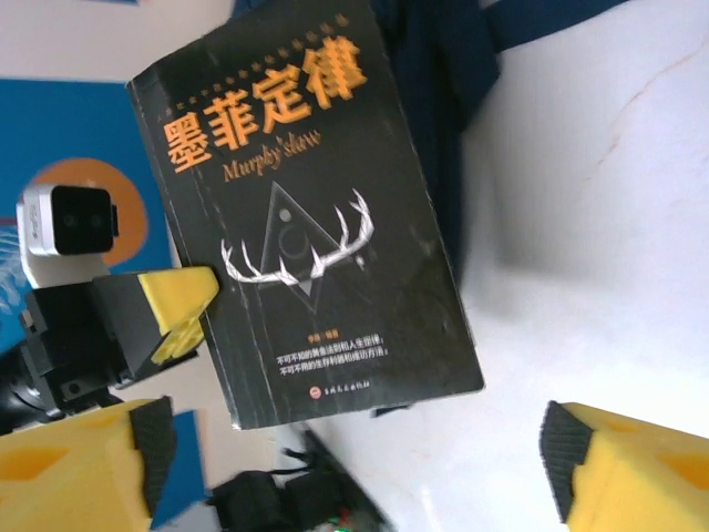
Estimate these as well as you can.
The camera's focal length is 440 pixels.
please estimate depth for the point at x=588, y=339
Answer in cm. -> I'd estimate 21.5 cm.
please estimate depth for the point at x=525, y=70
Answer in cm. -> I'd estimate 22.4 cm.
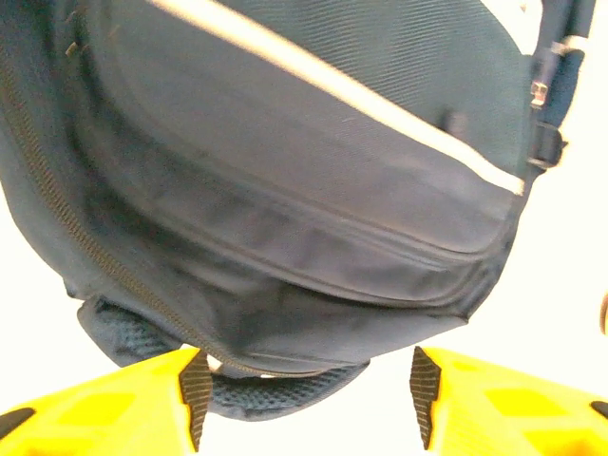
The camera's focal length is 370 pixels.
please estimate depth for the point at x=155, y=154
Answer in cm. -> I'd estimate 14.8 cm.
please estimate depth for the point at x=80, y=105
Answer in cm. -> I'd estimate 14.1 cm.
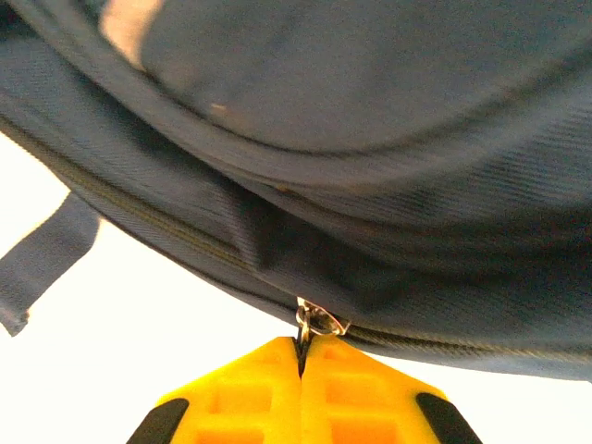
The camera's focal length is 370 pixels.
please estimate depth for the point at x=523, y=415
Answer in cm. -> I'd estimate 16.4 cm.
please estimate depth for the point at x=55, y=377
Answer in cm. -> I'd estimate 19.8 cm.
